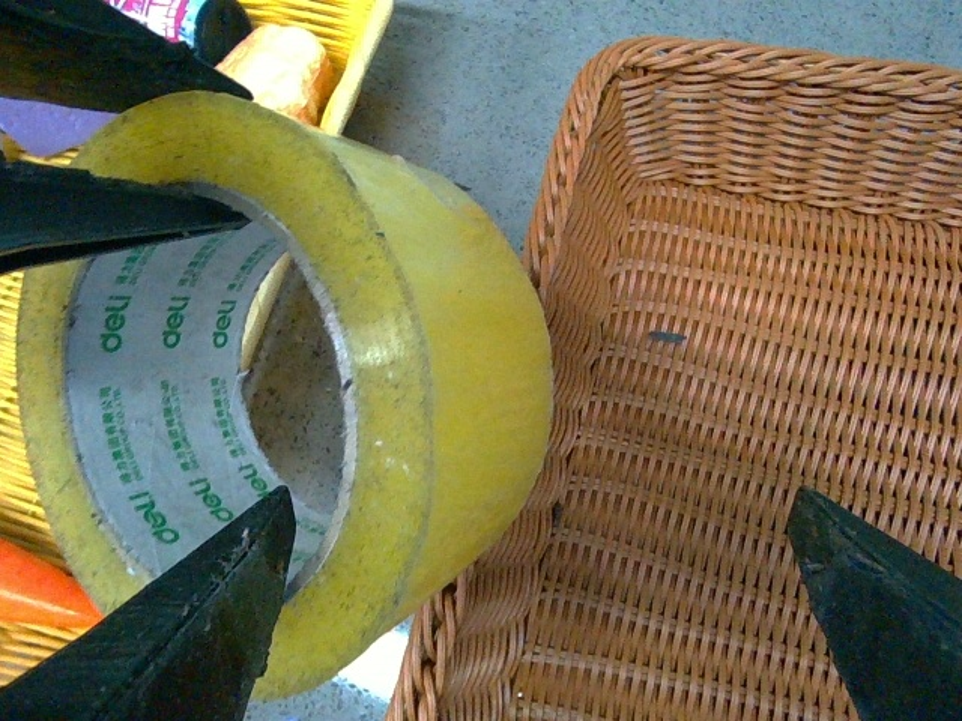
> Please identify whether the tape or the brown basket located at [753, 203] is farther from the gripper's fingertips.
the brown basket
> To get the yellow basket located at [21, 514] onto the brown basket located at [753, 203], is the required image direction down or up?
up
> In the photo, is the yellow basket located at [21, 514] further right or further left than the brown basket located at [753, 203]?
left
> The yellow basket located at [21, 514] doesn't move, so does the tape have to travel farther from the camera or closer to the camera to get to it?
farther
